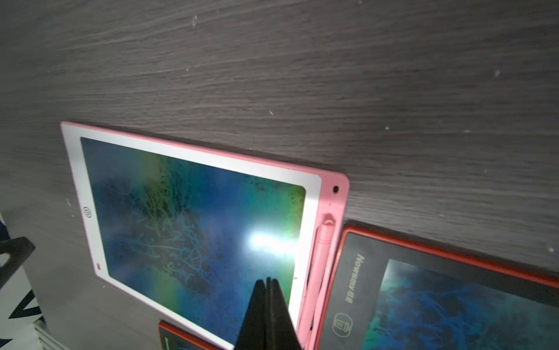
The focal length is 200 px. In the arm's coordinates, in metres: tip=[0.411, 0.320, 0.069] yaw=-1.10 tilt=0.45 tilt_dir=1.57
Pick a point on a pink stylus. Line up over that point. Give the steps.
Pink stylus: pixel (325, 232)
Going straight down, the gripper lands at: (301, 236)
Error right in the image: about 0.016 m
Error up in the image: about 0.007 m
Image right, in the arm's axes = (cos(yaw), sin(yaw)) = (cos(-1.10), sin(-1.10)) = (0.454, -0.891)
Image up, in the arm's axes = (-sin(yaw), cos(yaw)) = (0.891, 0.454)
Move = error right * image right + error up * image up = 0.016 * (0.454, -0.891) + 0.007 * (0.891, 0.454) = (0.014, -0.011) m
New position = tip + move = (0.411, 0.320) + (0.014, -0.011) = (0.425, 0.309) m
Length of the move = sqrt(0.014^2 + (-0.011)^2) = 0.018 m
Lined up to begin with (within 0.02 m)? 0.018 < 0.02, so yes
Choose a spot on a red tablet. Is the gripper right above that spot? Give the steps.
Red tablet: pixel (412, 295)
Going straight down, the gripper lands at: (301, 236)
Error right in the image: about 0.070 m
Error up in the image: about -0.022 m
Image right, in the arm's axes = (cos(yaw), sin(yaw)) = (cos(-1.10), sin(-1.10)) = (0.454, -0.891)
Image up, in the arm's axes = (-sin(yaw), cos(yaw)) = (0.891, 0.454)
Move = error right * image right + error up * image up = 0.070 * (0.454, -0.891) + (-0.022) * (0.891, 0.454) = (0.012, -0.072) m
New position = tip + move = (0.411, 0.320) + (0.012, -0.072) = (0.423, 0.248) m
Length of the move = sqrt(0.012^2 + (-0.072)^2) = 0.073 m
Lined up (within 0.02 m)? 0.073 >= 0.02, so no
